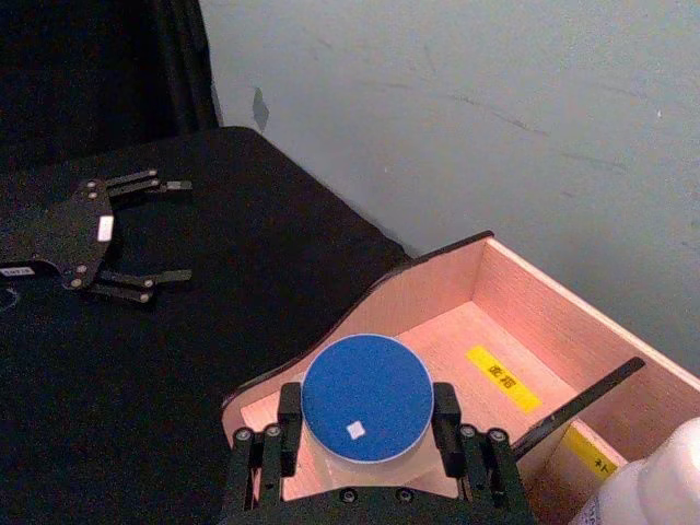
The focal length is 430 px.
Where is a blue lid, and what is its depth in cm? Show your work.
Position in the image: (368, 387)
Opposite edges: (302, 398), (432, 398)
Apparent size = 432 - 302 = 130 px
True size ≈ 4.6 cm
Distance = focal length · true size / apparent size = 430 · 4.6 / 130 = 15.2 cm
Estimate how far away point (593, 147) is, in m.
0.274
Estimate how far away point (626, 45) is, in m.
0.237
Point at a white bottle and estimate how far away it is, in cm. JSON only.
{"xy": [654, 491], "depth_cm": 11.6}
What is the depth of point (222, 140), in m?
0.731
